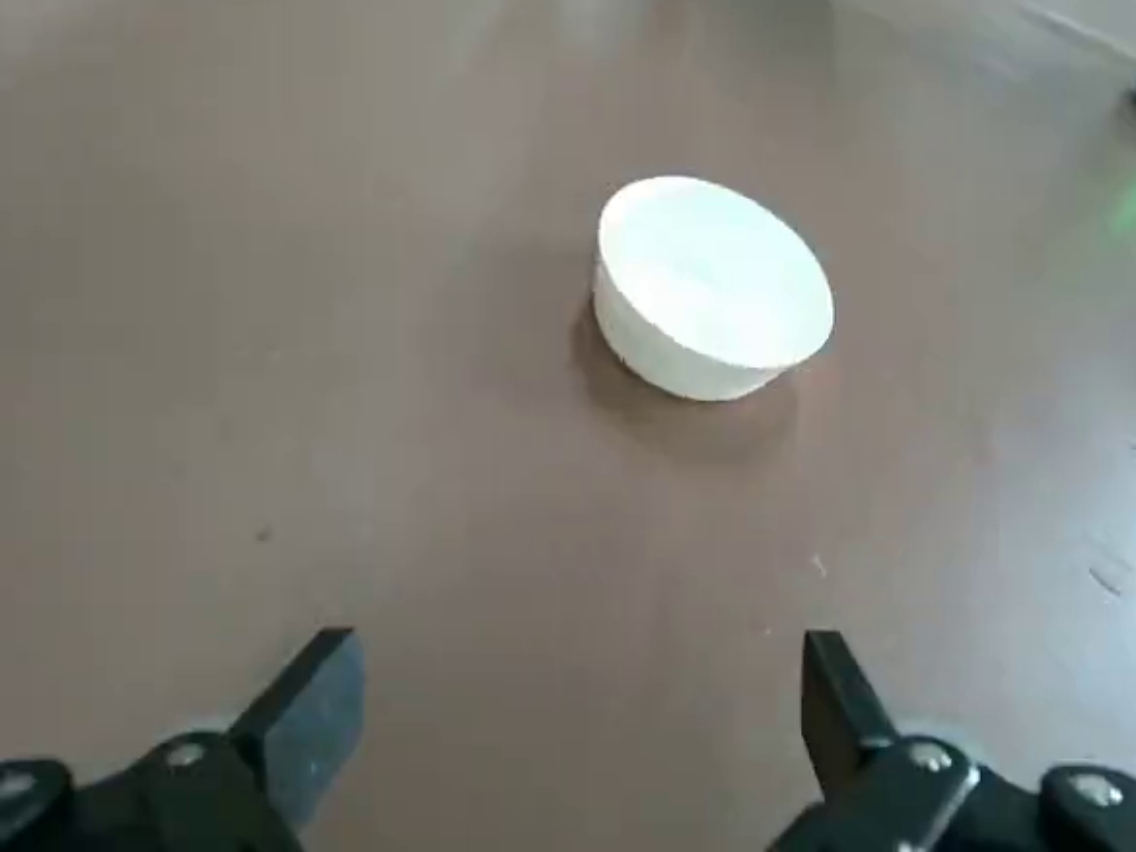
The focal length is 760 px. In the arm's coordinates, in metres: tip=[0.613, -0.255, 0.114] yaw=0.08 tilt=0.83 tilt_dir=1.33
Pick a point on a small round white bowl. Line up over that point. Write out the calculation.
Small round white bowl: at (710, 290)
Going straight down, the gripper lands at: (492, 754)
Error right in the picture ≈ 0.089 m
Error up in the picture ≈ 0.232 m
Picture right, in the arm's axes = (cos(yaw), sin(yaw)) = (cos(0.08), sin(0.08)) = (0.997, 0.080)
Picture up, in the arm's axes = (-sin(yaw), cos(yaw)) = (-0.080, 0.997)
Move = error right × picture right + error up × picture up = 0.089 × (0.997, 0.080) + 0.232 × (-0.080, 0.997) = (0.070, 0.238) m
Target = tip + move = (0.613, -0.255) + (0.070, 0.238) = (0.683, -0.017) m
Length of the move = √(0.070² + 0.238²) = 0.248 m
Lined up already (within 0.02 m)? 0.248 ≥ 0.02, so no
